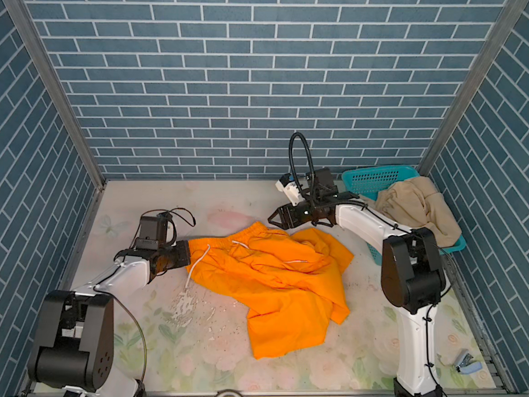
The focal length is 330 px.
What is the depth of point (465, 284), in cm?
102.4
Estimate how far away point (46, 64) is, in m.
0.93
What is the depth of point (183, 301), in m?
0.94
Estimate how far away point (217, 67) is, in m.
0.95
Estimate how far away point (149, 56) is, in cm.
93.0
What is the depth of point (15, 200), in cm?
82.1
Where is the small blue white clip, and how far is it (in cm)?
(467, 365), 81.0 cm
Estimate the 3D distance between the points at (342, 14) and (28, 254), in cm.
101.9
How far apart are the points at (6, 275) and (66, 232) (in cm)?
28.8
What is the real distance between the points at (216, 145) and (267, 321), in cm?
61.4
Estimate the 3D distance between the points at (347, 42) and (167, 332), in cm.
91.2
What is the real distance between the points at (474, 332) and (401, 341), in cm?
42.0
